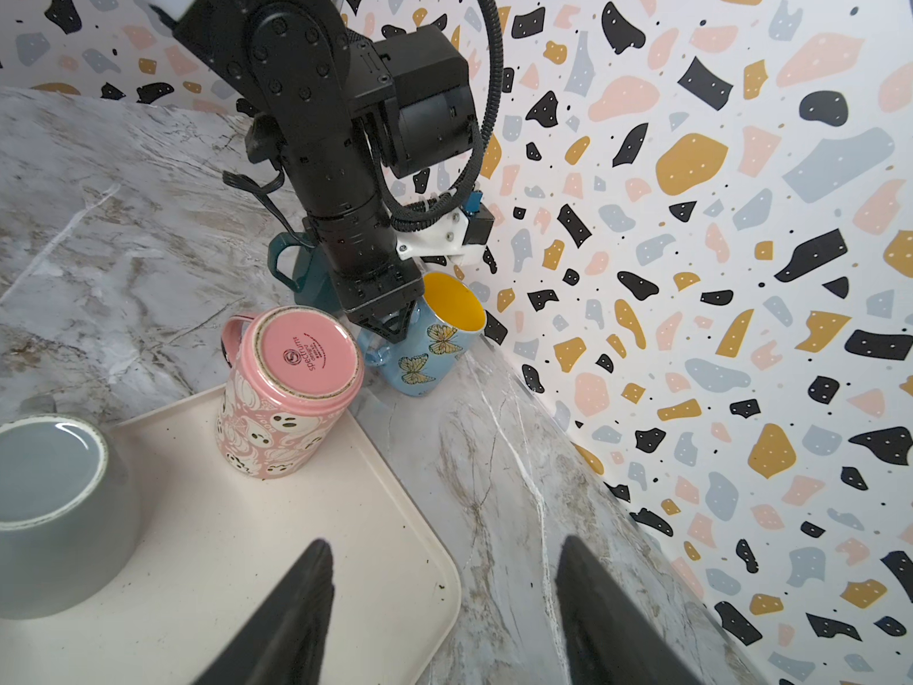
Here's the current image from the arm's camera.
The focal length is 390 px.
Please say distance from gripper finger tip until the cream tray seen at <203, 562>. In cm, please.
26.3
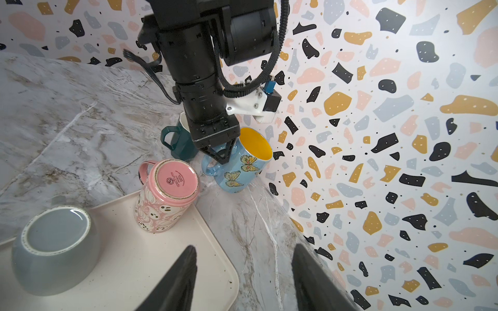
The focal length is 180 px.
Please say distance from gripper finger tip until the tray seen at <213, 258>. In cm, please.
31.8
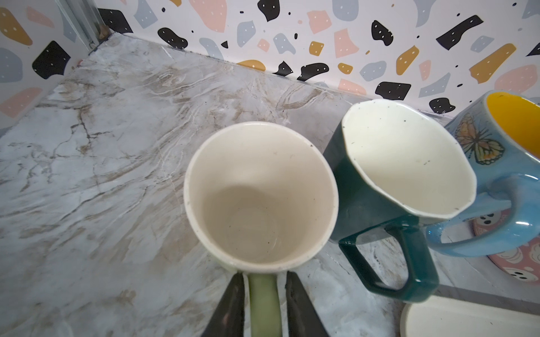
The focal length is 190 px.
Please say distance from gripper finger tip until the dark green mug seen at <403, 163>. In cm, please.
13.6
